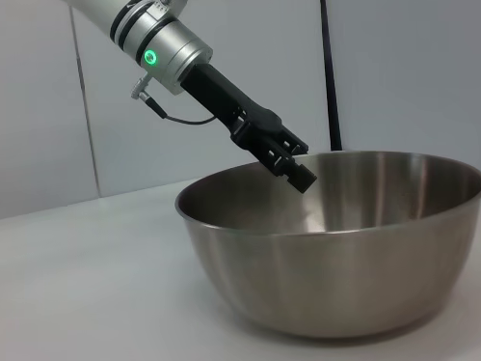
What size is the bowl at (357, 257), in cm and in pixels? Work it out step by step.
Physical size ≈ 19.7 cm
Edge pixels: (194, 250), (472, 240)
Size in pixels = √((472 − 194)² + (250 − 240)²) = 278 px
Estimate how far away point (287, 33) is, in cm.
95.3
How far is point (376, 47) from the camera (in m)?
0.889
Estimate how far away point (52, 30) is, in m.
0.814
